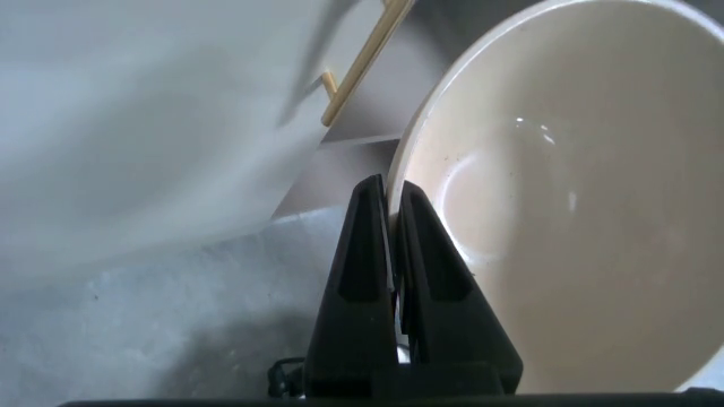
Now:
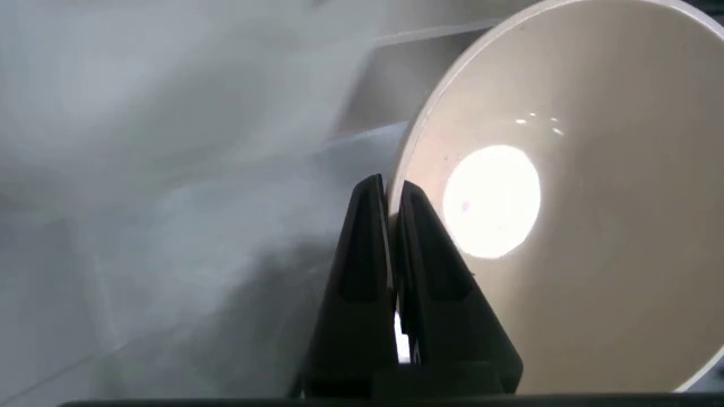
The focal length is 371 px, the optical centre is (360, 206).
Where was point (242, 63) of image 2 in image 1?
[219, 163]
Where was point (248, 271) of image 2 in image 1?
[182, 352]
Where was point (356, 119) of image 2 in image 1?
[295, 203]
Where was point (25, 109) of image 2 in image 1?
[32, 196]
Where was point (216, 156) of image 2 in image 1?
[169, 236]
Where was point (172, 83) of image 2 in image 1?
[160, 176]
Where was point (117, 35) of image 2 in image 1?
[136, 145]
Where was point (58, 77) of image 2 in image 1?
[75, 172]
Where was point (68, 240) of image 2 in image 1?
out of view
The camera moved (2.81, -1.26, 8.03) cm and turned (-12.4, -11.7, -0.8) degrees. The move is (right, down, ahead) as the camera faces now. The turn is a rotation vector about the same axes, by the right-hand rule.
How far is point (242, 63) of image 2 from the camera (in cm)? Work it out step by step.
In image 1: (219, 163)
Lens distortion: small
Corrected for the turn = (219, 163) rotated by (12.4, 11.7, 0.8) degrees = (297, 81)
Shift in x = 297 - 242 = 55 px
Pixels from centre = 297 - 360 = -63 px
Depth = (focal length · move right - pixels from centre · move ahead) / shift = (371 · 2.81 - (-63) · 8.03) / 55 = (1042.51 - (-505.89)) / 55 = 1548.4 / 55 = 28.2 cm
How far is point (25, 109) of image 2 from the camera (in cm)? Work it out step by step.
In image 1: (32, 196)
Lens distortion: small
Corrected for the turn = (32, 196) rotated by (12.4, 11.7, 0.8) degrees = (142, 117)
Shift in x = 142 - 25 = 117 px
Pixels from centre = 142 - 360 = -218 px
Depth = (focal length · move right - pixels from centre · move ahead) / shift = (371 · 2.81 - (-218) · 8.03) / 117 = (1042.51 - (-1750.54)) / 117 = 2793.05 / 117 = 23.9 cm
